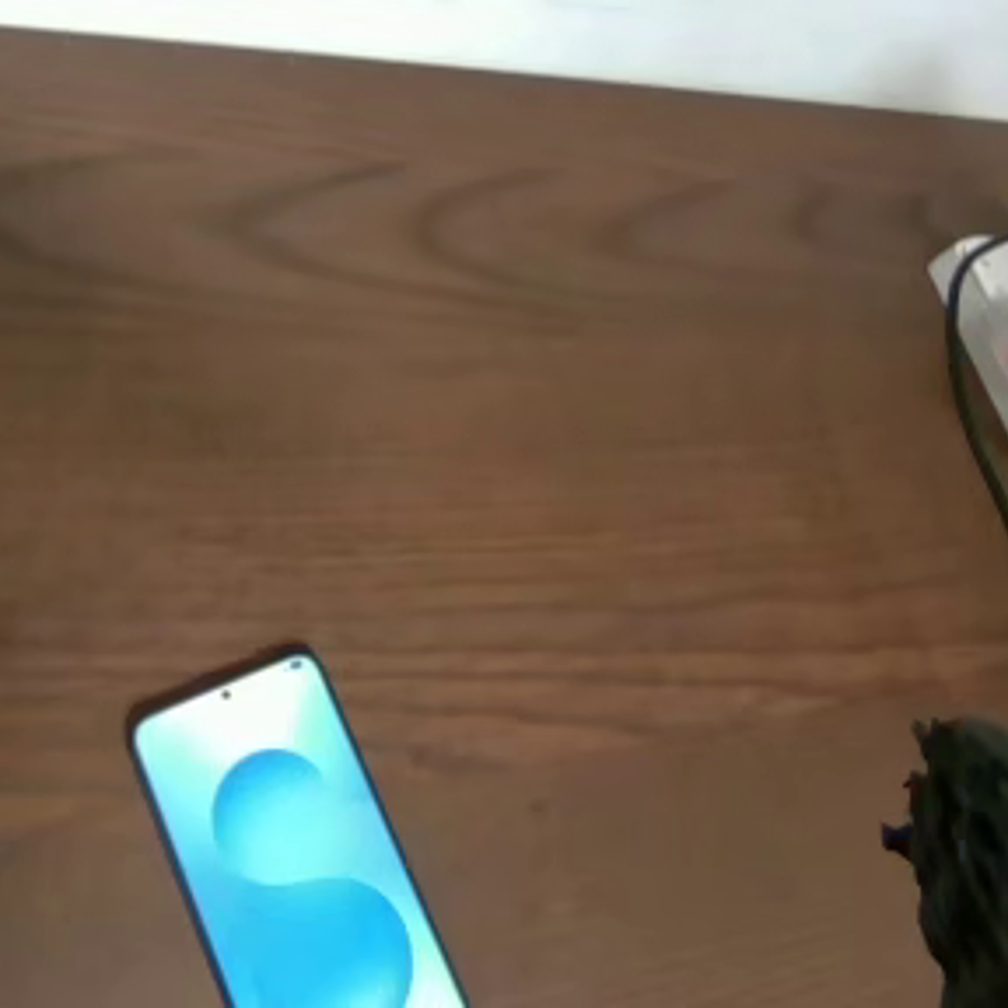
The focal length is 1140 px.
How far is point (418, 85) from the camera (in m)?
0.595
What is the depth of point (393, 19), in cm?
57.1
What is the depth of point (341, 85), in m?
0.576
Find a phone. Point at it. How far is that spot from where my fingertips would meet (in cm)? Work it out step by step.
Where the fingertips would meet: at (404, 781), depth: about 9.5 cm
Phone: at (292, 873), depth: about 39.2 cm
Ahead = object depth - fingertip depth = 39.2 - 9.5 = 29.7 cm
Right of the fingertips: about -4.2 cm
Down from the fingertips: about 13.7 cm
Total distance = sqrt(ahead^2 + right^2 + down^2) = sqrt(29.7^2 + (-4.2)^2 + 13.7^2) = 33.0 cm
